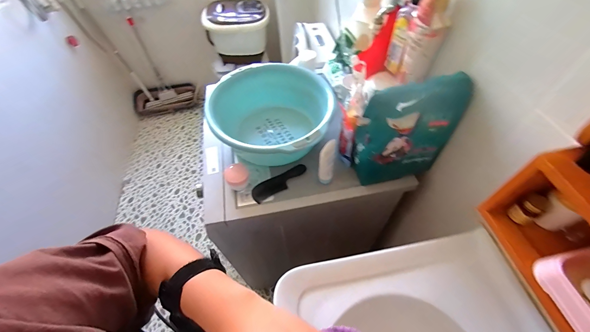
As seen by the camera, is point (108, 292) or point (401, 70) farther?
point (401, 70)

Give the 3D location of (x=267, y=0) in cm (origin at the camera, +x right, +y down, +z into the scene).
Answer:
(-19.1, -114.3, 180.0)

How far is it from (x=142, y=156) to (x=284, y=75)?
1.411m

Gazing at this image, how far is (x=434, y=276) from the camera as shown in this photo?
543mm

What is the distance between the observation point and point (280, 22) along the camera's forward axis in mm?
1590

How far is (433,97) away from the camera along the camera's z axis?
0.512 metres

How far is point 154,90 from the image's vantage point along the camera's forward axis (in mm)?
1981

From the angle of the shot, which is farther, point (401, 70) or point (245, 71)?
point (245, 71)

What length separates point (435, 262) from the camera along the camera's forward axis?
0.551 meters

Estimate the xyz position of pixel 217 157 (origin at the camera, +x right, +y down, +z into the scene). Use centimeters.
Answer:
(-23.3, -2.6, 78.0)

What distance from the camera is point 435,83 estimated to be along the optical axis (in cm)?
49.7

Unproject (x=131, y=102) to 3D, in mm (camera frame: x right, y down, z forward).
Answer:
(-1230, -480, 1960)

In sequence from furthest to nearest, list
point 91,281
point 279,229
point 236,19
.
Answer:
1. point 236,19
2. point 279,229
3. point 91,281

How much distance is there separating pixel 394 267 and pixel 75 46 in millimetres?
1896

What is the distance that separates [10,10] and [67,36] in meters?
0.297

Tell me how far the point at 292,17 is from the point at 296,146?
1.226 meters

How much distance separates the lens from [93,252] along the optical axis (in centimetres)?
26.0

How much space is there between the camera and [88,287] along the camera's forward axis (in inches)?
8.63

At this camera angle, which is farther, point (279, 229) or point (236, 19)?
point (236, 19)

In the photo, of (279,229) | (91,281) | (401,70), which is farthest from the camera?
(279,229)

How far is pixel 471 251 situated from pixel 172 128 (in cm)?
197.4

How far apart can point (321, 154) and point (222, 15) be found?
1.381 m

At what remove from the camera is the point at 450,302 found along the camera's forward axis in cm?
53.1
